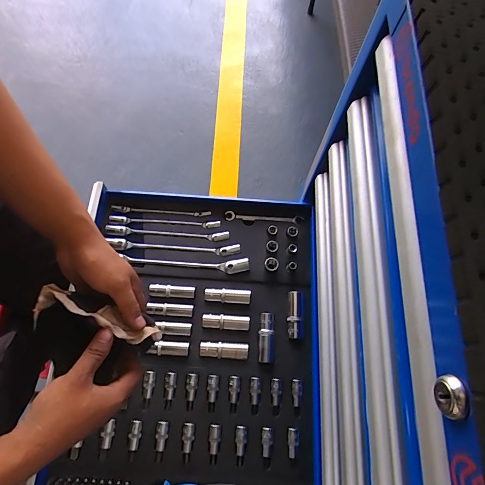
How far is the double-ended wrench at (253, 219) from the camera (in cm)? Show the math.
Edge pixels: (224, 215), (302, 222)
True size parallel to the image plane ≈ 14.5 cm
Apparent size = √((302 - 224)² + (222 - 215)²) = 78 px
Focal length ≈ 330 px
Depth = focal length · true size / apparent size = 330 · 14.5 / 78 = 61.3 cm
